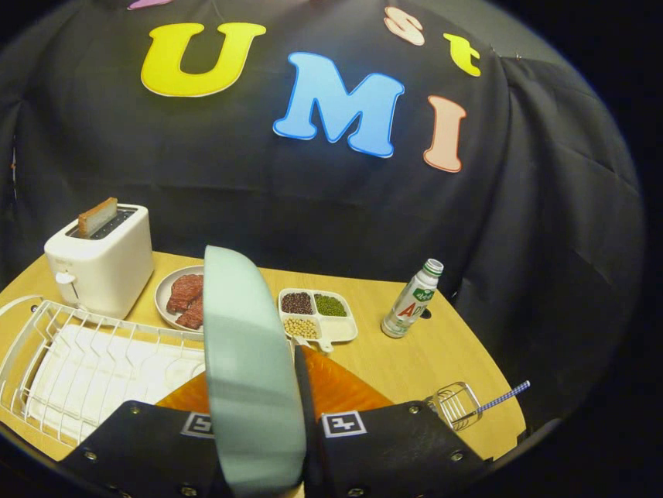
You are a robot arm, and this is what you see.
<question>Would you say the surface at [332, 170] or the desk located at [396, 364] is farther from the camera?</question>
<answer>surface at [332, 170]</answer>
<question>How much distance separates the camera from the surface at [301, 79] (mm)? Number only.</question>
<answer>517</answer>
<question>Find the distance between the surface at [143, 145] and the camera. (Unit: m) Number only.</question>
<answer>0.449</answer>
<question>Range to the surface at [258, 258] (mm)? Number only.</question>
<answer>706</answer>
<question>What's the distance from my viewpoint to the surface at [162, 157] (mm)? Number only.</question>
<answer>487</answer>
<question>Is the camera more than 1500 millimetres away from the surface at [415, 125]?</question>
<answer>No.</answer>
